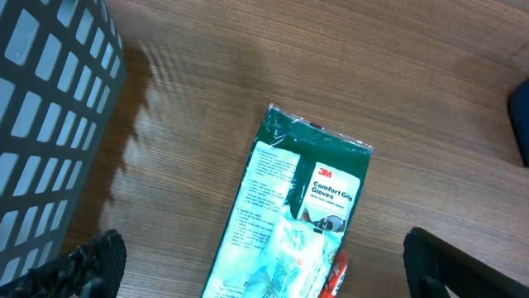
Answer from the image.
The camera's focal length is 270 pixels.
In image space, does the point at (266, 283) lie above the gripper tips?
No.

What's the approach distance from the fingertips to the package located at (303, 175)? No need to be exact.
About 19 centimeters.

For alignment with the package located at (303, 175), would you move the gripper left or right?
Should be right.

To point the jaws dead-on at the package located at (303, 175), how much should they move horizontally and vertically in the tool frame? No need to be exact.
Go 4 centimeters right and 9 centimeters down.

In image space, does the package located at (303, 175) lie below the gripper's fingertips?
No.

